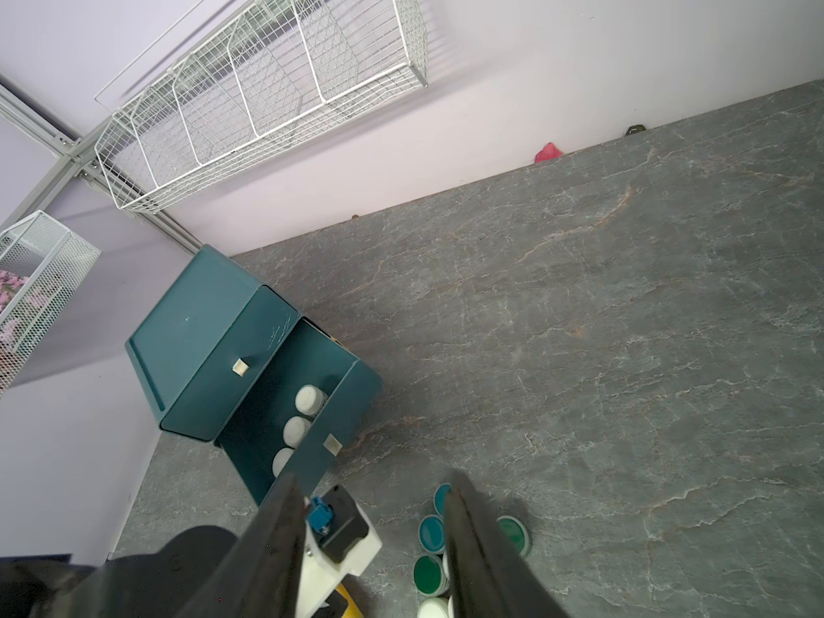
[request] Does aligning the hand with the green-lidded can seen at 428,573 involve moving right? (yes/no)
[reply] yes
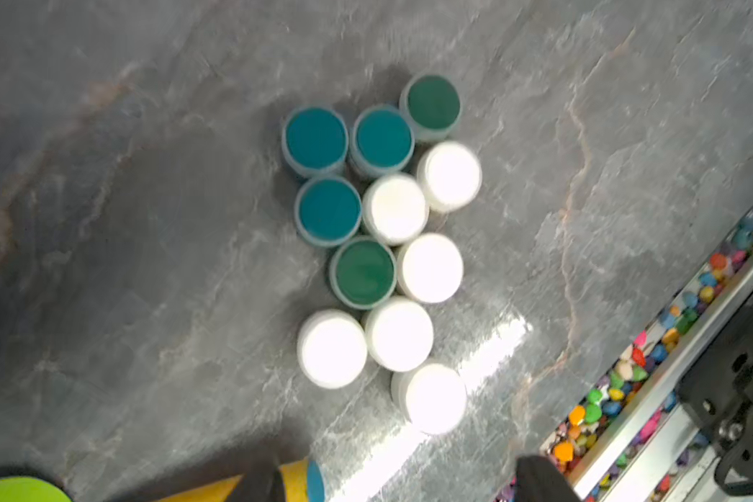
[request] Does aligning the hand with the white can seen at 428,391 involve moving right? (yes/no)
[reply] yes
